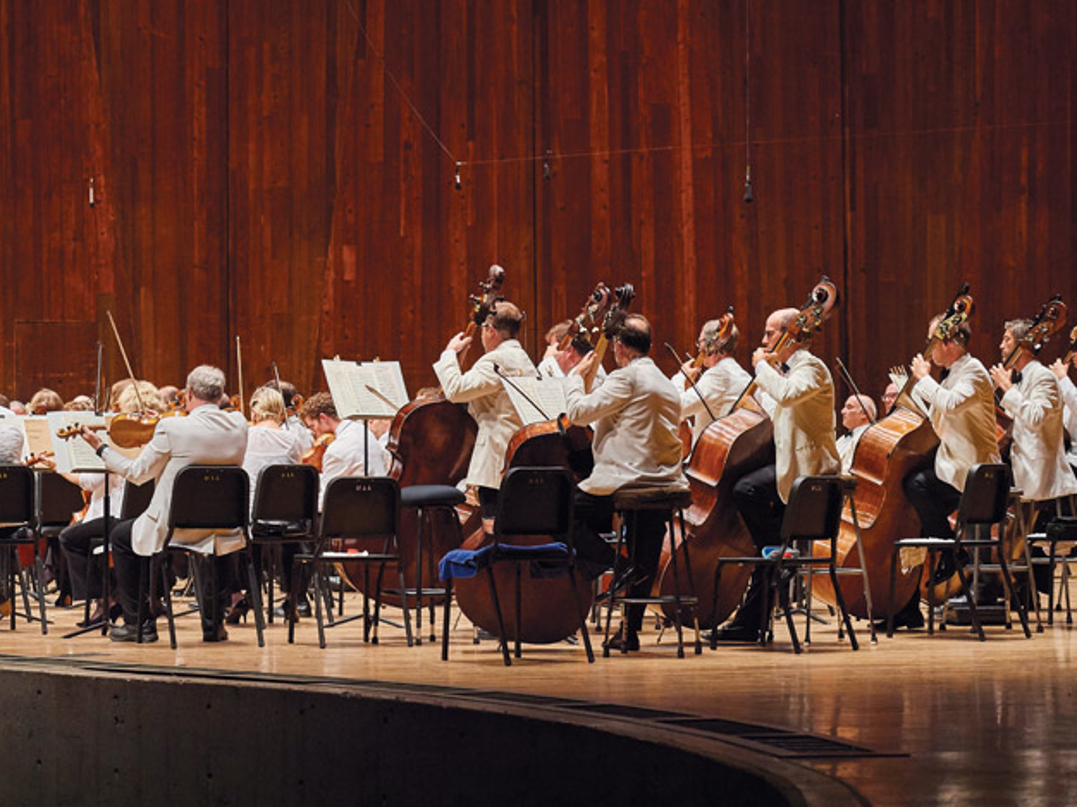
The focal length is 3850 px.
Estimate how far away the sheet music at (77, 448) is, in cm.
1629.6
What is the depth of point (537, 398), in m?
15.68
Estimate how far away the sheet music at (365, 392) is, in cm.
1616.1
